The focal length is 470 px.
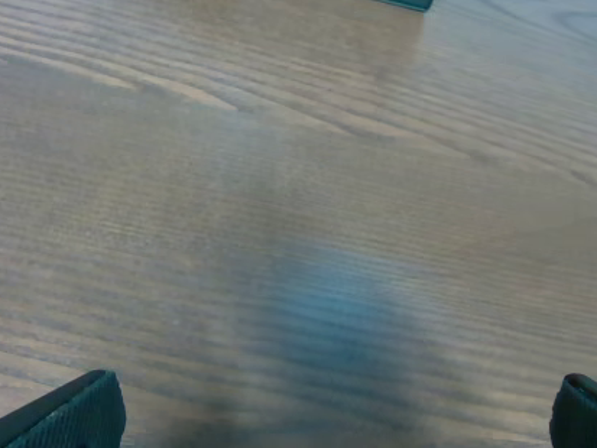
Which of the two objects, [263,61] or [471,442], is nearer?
[471,442]

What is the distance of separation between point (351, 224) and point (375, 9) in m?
0.241

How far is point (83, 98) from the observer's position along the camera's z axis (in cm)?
28.3

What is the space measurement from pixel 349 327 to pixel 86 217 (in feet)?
0.456

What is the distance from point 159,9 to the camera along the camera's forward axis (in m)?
0.349

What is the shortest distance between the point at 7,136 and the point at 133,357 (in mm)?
144

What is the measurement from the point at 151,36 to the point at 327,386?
25.9cm

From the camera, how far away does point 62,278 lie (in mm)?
217

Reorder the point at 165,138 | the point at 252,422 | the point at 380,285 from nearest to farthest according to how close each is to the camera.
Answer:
the point at 252,422
the point at 380,285
the point at 165,138

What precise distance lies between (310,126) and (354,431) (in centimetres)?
18.6

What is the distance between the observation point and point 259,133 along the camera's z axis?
29.3 centimetres

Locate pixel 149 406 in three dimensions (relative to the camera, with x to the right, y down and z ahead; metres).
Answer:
(-0.059, 0.073, 0.191)

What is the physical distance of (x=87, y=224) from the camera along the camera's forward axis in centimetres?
23.5

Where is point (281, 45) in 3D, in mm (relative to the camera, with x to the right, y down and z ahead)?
(-12, -132, 351)

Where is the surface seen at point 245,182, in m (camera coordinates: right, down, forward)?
(-0.029, -0.023, 0.268)

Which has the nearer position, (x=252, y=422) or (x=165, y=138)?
(x=252, y=422)

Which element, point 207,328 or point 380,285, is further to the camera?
point 380,285

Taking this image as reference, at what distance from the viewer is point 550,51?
428mm

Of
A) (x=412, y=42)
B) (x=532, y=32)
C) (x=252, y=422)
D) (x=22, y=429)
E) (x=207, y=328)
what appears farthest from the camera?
(x=532, y=32)

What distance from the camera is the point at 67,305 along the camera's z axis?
21.0cm

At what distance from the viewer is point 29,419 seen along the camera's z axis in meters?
0.073

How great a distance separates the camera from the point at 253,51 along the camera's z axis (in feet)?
1.115

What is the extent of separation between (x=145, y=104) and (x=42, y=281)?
124 millimetres
